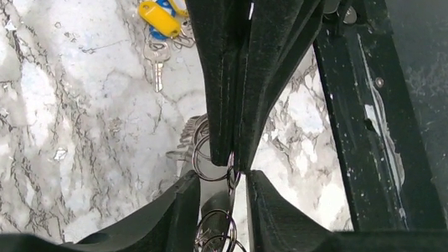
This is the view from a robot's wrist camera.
- Relative to the hand, does the yellow tag at (149, 10) fall on the left or right? Reply in plain English.
- In this image, the yellow tag at (149, 10) sits on the gripper's left.
- How far does the yellow tag at (149, 10) lie from the point of view of this shot? Reply in plain English.
- The camera sees the yellow tag at (149, 10) at a depth of 328 millimeters.
